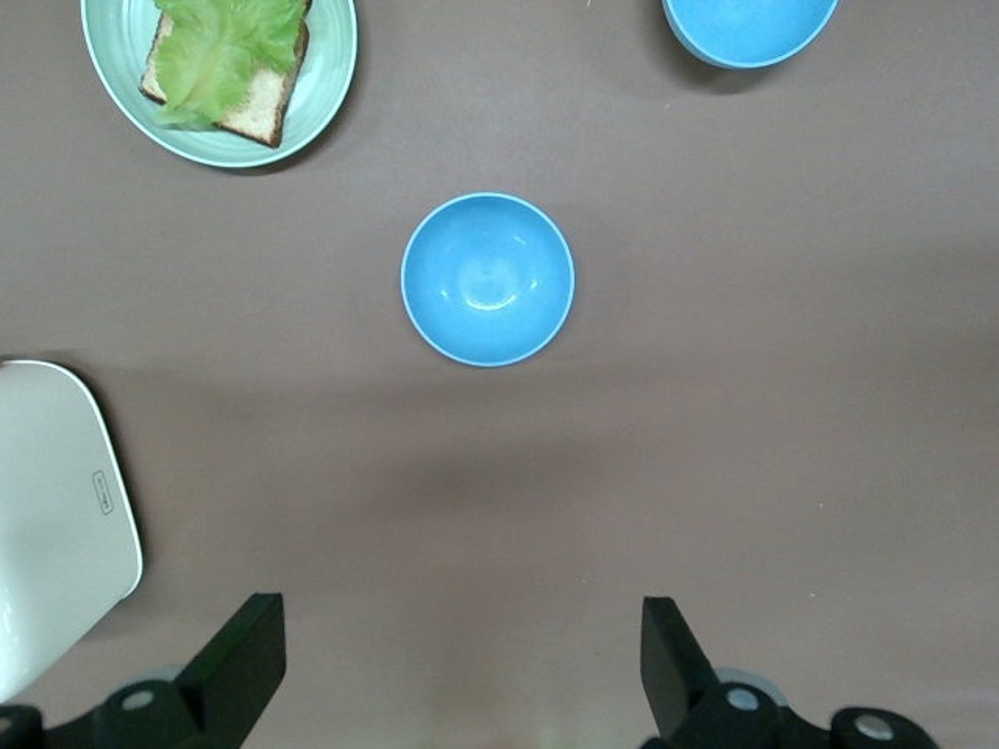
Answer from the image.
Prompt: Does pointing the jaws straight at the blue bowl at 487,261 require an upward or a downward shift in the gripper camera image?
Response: up

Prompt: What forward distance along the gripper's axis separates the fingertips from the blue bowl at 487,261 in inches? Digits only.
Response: 13.7

